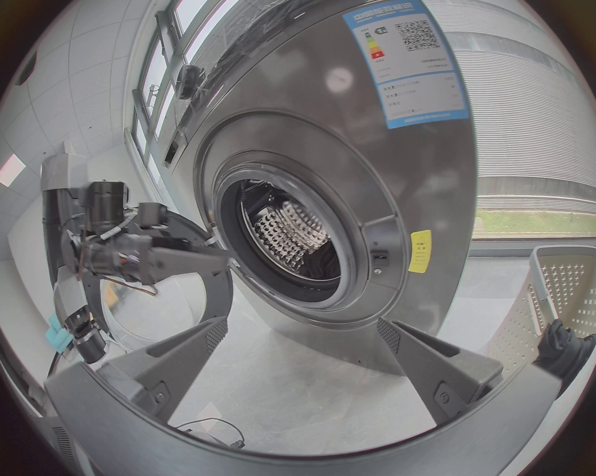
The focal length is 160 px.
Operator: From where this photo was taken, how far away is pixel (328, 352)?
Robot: 0.465 meters
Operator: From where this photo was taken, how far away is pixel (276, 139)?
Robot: 0.166 meters
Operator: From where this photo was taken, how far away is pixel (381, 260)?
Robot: 0.184 meters
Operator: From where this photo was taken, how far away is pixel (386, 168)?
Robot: 0.123 meters
